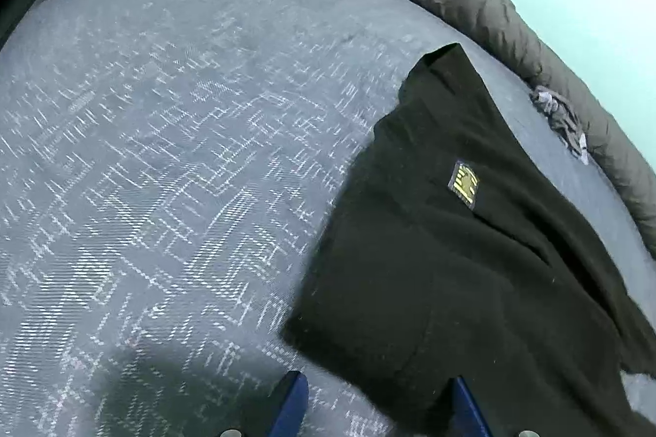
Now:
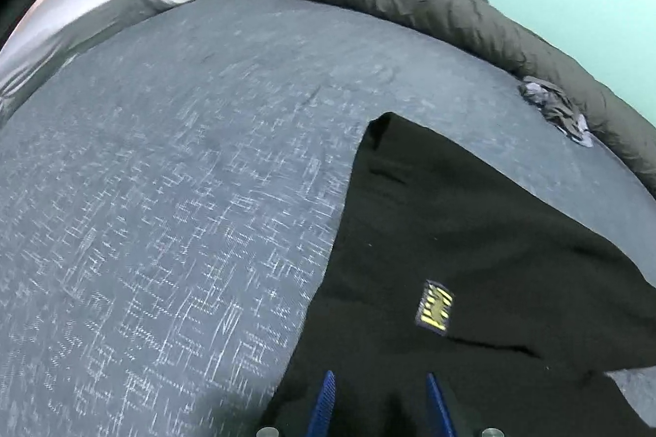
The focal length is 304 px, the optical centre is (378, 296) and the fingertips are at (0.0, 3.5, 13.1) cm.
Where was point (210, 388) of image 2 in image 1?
[194, 287]
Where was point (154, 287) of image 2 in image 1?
[148, 155]
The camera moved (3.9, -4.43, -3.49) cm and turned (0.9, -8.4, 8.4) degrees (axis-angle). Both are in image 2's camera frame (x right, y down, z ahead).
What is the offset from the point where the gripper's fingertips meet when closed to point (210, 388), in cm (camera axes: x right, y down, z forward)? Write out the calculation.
Same point in image 1: (194, 287)
Lens distortion: too large to triangulate
Depth ≈ 14.7 cm
Right of the camera ≈ -9.5 cm
Down from the camera ≈ 5.2 cm
Offset = (right, down, depth) - fingertips = (-9.5, 5.2, 14.7) - (0.0, 3.5, 13.1) = (-9.5, 1.7, 1.6) cm
Between the fingers? no
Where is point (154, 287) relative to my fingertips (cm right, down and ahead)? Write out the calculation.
Same point in image 1: (148, 155)
Lens distortion: too large to triangulate
Depth ≈ 15.3 cm
Right of the camera ≈ -14.1 cm
Down from the camera ≈ -0.6 cm
Offset = (right, down, depth) - fingertips = (-14.1, -0.6, 15.3) - (0.0, 3.5, 13.1) = (-14.1, -4.1, 2.2) cm
Between the fingers? no
